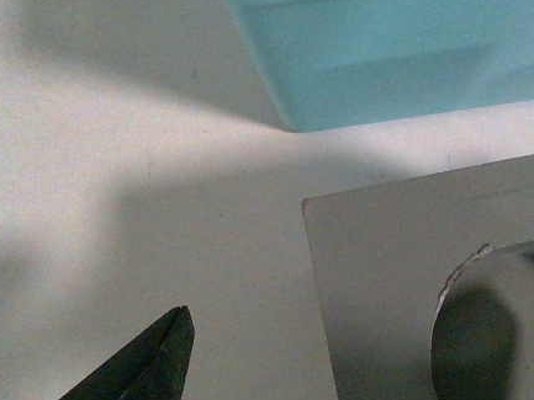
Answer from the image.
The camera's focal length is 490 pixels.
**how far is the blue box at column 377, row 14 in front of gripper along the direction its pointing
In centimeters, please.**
5.6

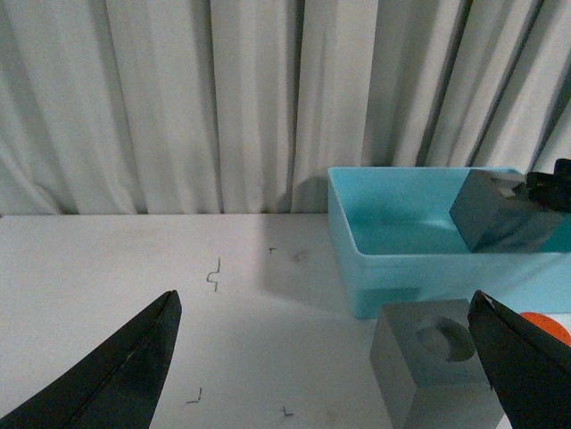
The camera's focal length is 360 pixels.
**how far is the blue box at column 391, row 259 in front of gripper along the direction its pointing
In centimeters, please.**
22.7

